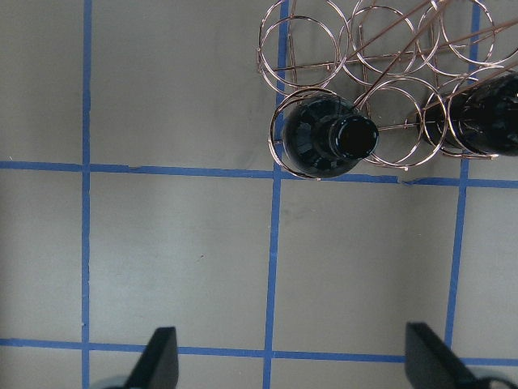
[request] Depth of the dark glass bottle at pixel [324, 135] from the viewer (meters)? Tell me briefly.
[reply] About 0.271 m from the camera.
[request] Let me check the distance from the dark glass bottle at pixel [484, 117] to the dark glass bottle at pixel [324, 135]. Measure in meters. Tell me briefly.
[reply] Roughly 0.158 m in a straight line.
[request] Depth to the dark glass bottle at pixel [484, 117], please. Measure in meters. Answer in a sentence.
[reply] It's roughly 0.324 m from the lens.
